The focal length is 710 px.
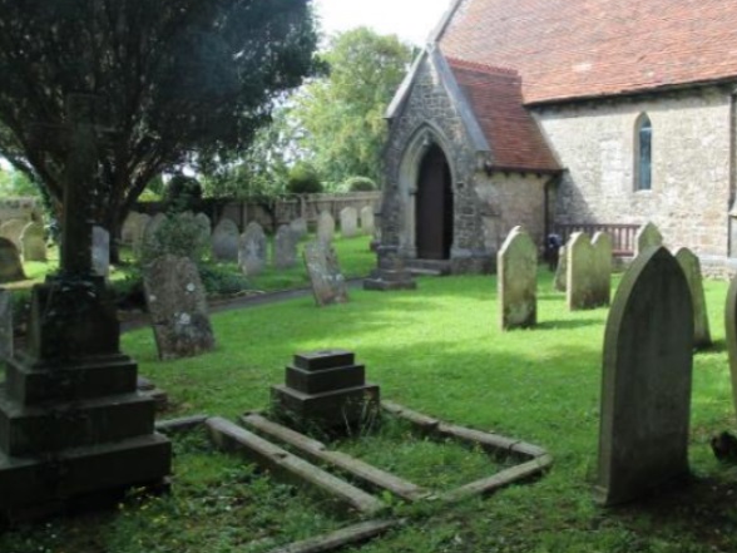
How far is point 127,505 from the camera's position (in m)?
4.77

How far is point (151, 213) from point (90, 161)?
23.1 meters

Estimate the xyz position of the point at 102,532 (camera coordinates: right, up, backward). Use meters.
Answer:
(-1.50, -1.46, -4.42)

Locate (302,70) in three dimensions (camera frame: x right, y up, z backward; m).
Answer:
(-1.72, 5.55, -19.28)

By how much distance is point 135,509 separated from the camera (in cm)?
470

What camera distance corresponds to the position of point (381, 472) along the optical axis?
15.3ft

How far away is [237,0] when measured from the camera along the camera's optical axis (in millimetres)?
17549

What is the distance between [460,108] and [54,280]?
531 inches

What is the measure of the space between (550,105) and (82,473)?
16.3 metres

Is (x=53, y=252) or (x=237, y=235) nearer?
(x=237, y=235)

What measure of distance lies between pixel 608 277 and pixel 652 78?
23.1 ft

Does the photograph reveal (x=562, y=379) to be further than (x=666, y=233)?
No

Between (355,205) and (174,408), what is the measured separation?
2655 cm

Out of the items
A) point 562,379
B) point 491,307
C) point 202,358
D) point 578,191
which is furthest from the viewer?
point 578,191

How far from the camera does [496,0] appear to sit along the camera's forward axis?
2267 cm

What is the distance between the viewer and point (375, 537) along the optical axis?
12.6ft

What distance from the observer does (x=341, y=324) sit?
36.2 feet

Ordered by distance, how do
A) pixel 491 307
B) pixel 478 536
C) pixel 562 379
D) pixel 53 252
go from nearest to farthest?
pixel 478 536 < pixel 562 379 < pixel 491 307 < pixel 53 252

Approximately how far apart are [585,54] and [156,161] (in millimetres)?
11546

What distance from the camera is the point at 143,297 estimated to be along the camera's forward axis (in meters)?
13.9

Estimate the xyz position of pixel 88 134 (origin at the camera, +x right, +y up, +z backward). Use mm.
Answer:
(-1987, 1032, -5397)

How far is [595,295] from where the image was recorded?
37.0 feet

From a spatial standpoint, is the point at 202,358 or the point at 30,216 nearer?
the point at 202,358
